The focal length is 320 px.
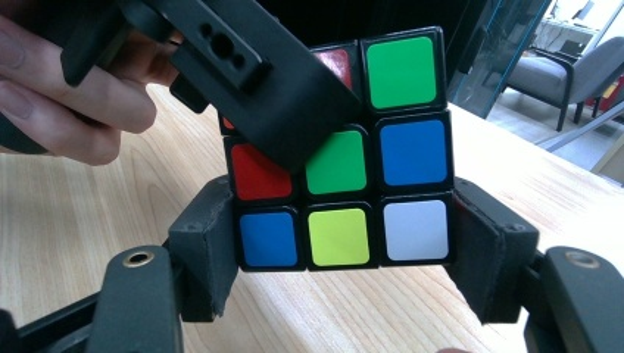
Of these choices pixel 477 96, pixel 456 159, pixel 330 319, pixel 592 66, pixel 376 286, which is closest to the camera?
pixel 330 319

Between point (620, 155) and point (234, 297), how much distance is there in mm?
1665

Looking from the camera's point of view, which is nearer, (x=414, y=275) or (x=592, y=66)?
(x=414, y=275)

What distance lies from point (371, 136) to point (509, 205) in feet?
0.921

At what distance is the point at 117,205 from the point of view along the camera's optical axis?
204mm

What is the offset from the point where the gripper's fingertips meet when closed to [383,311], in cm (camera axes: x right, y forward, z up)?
(3.2, 6.6, -6.7)

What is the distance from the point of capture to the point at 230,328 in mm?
154

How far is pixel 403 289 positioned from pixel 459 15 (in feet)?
4.544

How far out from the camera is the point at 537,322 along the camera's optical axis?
0.212 feet

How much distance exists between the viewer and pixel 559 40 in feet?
10.903

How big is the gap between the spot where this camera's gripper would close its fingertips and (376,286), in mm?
103

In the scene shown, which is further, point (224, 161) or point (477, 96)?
point (477, 96)

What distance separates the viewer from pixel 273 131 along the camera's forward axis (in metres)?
0.071

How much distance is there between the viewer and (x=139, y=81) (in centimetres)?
14.8

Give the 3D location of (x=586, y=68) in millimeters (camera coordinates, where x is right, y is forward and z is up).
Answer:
(2314, 2659, 916)

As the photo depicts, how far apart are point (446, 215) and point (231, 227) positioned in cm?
5.5

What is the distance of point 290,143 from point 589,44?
14.494 ft

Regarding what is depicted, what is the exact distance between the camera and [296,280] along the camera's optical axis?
0.604 ft

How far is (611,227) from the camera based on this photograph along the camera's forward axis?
30.0 cm

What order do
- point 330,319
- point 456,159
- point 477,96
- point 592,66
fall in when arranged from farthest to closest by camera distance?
point 592,66 → point 477,96 → point 456,159 → point 330,319

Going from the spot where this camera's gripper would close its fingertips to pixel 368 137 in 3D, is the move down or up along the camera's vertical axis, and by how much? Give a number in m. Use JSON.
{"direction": "up", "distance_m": 0.018}

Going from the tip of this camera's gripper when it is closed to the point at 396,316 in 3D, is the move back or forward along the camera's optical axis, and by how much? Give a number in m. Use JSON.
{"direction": "forward", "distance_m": 0.065}

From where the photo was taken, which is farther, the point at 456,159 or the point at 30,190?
the point at 456,159

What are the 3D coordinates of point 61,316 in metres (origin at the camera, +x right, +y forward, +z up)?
(-0.047, 0.060, -0.026)

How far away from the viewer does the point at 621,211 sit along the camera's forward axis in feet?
1.082

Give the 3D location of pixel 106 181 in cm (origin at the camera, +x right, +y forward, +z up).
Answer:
(-14.1, 22.0, -0.3)

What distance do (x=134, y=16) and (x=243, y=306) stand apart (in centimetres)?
13.8
